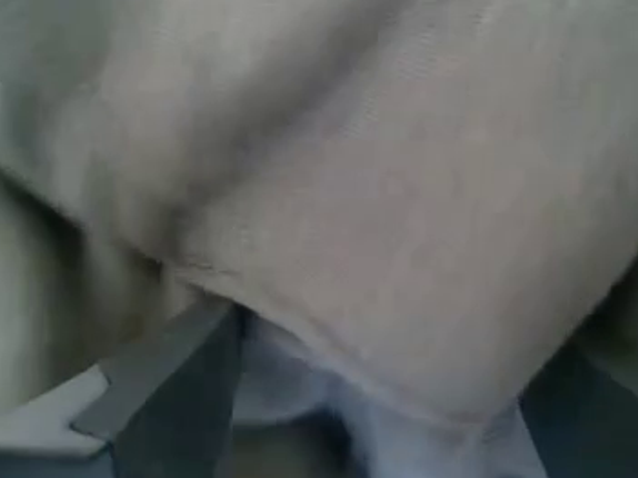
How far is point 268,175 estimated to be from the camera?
94mm

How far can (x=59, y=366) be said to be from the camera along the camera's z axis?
0.106m

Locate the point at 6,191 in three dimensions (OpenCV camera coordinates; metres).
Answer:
(-0.058, -0.009, 0.108)

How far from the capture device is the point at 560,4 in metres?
0.077

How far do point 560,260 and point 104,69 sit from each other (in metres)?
0.077

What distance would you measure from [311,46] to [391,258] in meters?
0.033

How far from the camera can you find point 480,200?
8.2 cm

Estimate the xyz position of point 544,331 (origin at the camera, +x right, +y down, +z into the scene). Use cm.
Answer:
(3.2, 1.3, 8.4)

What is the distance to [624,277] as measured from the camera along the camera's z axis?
8.7 centimetres

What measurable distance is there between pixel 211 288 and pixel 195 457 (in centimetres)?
2.8

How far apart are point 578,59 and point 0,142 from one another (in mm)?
93

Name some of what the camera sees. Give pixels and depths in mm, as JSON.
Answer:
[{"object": "olive-grey garment", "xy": [375, 308], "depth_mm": 88}]

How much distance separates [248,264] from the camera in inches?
3.73

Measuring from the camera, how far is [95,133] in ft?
0.321

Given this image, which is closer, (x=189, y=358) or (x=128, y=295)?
(x=189, y=358)

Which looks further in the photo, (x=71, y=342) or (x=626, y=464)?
(x=71, y=342)

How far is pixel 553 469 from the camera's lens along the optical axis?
0.091m

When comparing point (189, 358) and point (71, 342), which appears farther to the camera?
point (71, 342)
